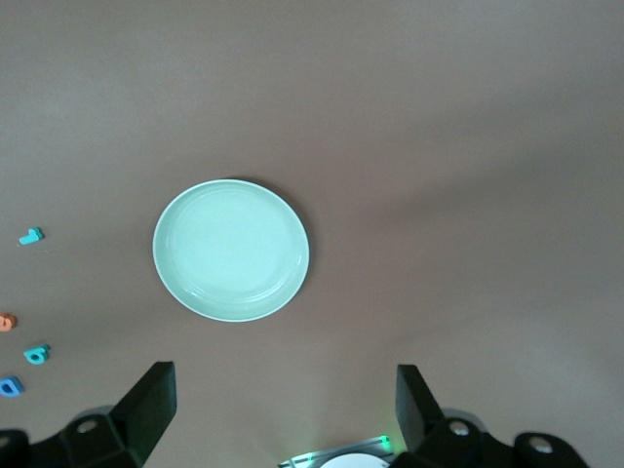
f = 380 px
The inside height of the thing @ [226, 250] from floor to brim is 0.02 m.
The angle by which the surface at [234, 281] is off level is 2°.
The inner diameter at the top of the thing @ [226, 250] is 0.19 m.
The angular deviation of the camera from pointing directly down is 21°.
